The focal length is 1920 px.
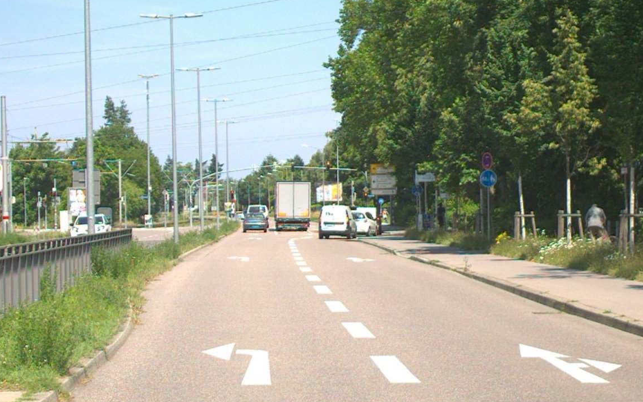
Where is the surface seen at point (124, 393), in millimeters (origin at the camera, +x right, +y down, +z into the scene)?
(-1603, 1555, 15621)

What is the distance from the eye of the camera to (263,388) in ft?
52.5

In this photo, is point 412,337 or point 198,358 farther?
point 412,337

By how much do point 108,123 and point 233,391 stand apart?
86.7 feet

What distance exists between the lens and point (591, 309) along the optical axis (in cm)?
2808

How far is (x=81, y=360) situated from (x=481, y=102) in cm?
5578

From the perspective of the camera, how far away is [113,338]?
63.2 ft

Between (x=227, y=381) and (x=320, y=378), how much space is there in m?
0.83

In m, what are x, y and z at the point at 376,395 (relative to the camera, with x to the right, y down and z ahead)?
(0.44, 1.56, 15.51)

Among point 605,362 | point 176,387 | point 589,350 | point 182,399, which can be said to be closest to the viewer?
point 182,399

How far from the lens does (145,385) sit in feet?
52.9

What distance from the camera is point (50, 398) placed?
14.1 meters

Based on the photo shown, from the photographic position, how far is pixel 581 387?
639 inches

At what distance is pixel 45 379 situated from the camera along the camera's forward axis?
14848mm

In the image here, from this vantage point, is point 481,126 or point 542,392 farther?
point 481,126

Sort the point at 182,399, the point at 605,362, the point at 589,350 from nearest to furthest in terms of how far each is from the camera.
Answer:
the point at 182,399 → the point at 605,362 → the point at 589,350

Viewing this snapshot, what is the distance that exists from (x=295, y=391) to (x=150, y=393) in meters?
1.20

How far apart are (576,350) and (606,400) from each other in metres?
5.43

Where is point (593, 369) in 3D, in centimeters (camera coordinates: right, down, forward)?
(256, 157, 1814)

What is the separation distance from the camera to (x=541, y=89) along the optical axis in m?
59.0

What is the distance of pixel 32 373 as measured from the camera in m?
15.4

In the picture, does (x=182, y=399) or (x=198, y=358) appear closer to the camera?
(x=182, y=399)

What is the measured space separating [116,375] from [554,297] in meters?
15.8
